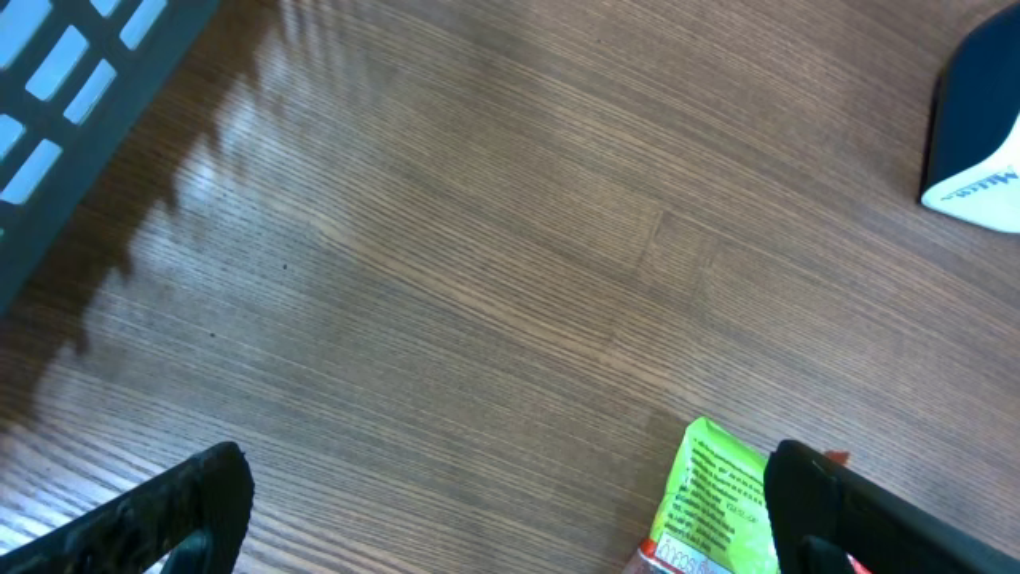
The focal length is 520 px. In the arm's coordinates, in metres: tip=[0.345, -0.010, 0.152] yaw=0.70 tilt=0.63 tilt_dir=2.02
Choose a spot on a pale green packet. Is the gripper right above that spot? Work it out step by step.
Pale green packet: at (710, 539)
Going straight down, the gripper lands at: (449, 405)
Offset right in the image ≈ 0.127 m
Offset up in the image ≈ -0.064 m
Image right, in the arm's axes = (cos(yaw), sin(yaw)) = (cos(0.70), sin(0.70)) = (0.765, 0.644)
Image up, in the arm's axes = (-sin(yaw), cos(yaw)) = (-0.644, 0.765)
Move = offset right × image right + offset up × image up = 0.127 × (0.765, 0.644) + (-0.064) × (-0.644, 0.765) = (0.138, 0.033) m
Goal = tip + move = (0.345, -0.010) + (0.138, 0.033) = (0.483, 0.023) m
Length of the move = √(0.138² + 0.033²) = 0.142 m
Lined up (within 0.02 m)? 0.142 ≥ 0.02, so no
